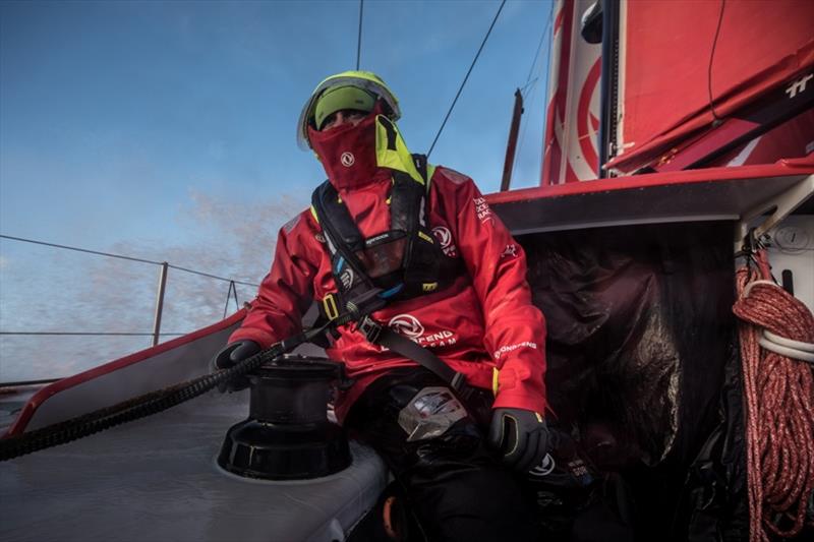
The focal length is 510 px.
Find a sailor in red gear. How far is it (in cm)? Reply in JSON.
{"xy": [431, 319], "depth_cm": 122.9}
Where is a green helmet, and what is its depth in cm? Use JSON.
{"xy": [344, 99], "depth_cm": 136.0}
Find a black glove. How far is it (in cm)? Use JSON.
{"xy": [519, 437], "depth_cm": 99.7}
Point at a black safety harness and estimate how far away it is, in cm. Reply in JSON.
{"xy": [387, 264], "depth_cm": 124.8}
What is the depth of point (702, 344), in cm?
147.2
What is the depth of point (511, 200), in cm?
151.5
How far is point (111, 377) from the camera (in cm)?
134.4
